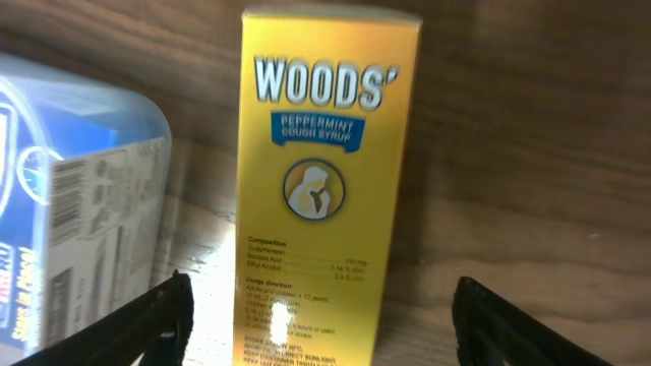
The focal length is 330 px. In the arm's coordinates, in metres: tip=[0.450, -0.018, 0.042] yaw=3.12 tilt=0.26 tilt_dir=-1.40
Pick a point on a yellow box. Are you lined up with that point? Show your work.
Yellow box: at (323, 125)
Where the gripper would land: (321, 302)
Offset right in the picture ≈ 0.001 m
Offset up in the picture ≈ 0.051 m
Picture right, in the arm's axes = (cos(yaw), sin(yaw)) = (cos(3.12), sin(3.12)) = (-1.000, 0.022)
Picture up, in the arm's axes = (-sin(yaw), cos(yaw)) = (-0.022, -1.000)
Move = offset right × picture right + offset up × picture up = 0.001 × (-1.000, 0.022) + 0.051 × (-0.022, -1.000) = (-0.002, -0.051) m
Goal = tip + move = (0.450, -0.018) + (-0.002, -0.051) = (0.448, -0.069) m
Length of the move = √((-0.002)² + (-0.051)²) = 0.051 m
Lined up (within 0.02 m)? 0.051 ≥ 0.02, so no
